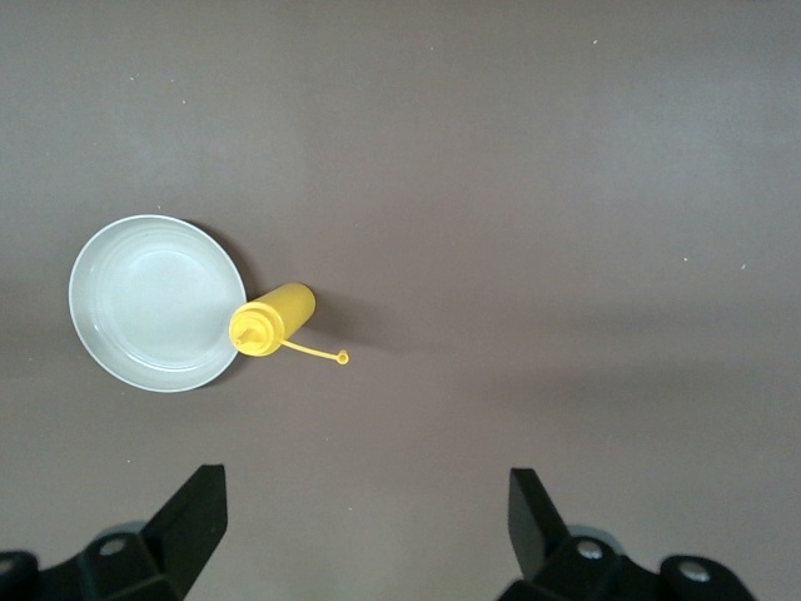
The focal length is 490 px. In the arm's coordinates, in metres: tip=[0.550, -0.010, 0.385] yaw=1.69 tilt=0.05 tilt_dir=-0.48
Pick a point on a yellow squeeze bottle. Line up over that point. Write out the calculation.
Yellow squeeze bottle: at (263, 324)
Going straight down, the gripper lands at: (400, 301)
Gap right in the picture ≈ -0.109 m
Gap up in the picture ≈ 0.005 m (as if seen from straight overhead; perspective puts the point's pixel below the landing spot)
Picture right, in the arm's axes = (cos(yaw), sin(yaw)) = (cos(1.69), sin(1.69)) = (-0.119, 0.993)
Picture up, in the arm's axes = (-sin(yaw), cos(yaw)) = (-0.993, -0.119)
Move = gap right × picture right + gap up × picture up = -0.109 × (-0.119, 0.993) + 0.005 × (-0.993, -0.119) = (0.008, -0.109) m
New position = tip + move = (0.550, -0.010) + (0.008, -0.109) = (0.558, -0.119) m
Distance to move = √(0.008² + (-0.109)²) = 0.109 m
Lined up before the move (within 0.02 m)? 0.109 ≥ 0.02, so no
